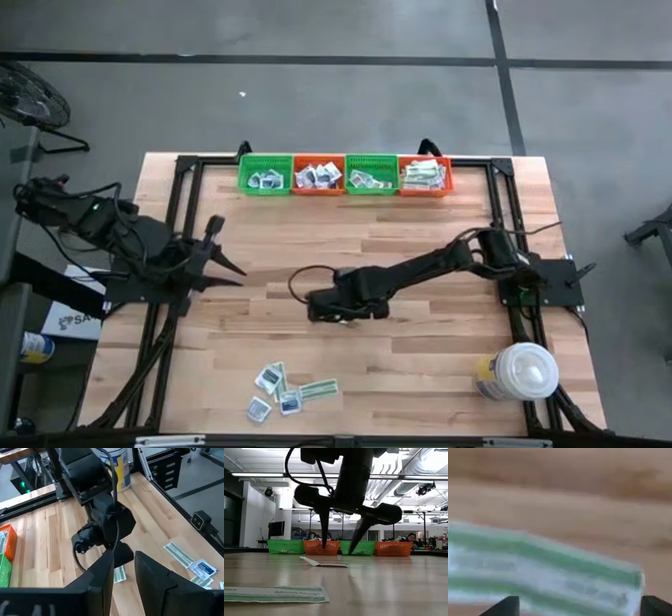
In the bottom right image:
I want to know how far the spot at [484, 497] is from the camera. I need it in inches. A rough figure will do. 5 in.
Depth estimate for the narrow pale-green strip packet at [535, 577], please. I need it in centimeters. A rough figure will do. 14 cm.
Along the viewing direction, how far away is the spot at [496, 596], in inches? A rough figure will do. 6 in.
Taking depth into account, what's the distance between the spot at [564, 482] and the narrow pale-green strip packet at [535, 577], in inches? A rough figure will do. 2 in.
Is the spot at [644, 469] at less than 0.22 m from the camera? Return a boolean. True
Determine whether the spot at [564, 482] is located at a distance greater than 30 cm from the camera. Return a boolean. False
